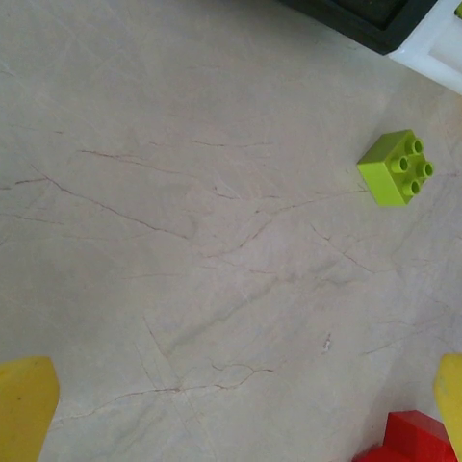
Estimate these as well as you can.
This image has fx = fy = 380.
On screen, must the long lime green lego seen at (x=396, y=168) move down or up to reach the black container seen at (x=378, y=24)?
Up
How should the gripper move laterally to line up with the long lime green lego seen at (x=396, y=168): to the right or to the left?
Right
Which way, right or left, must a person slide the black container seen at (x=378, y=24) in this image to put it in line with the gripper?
Left
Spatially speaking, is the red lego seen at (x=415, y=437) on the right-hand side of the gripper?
Yes
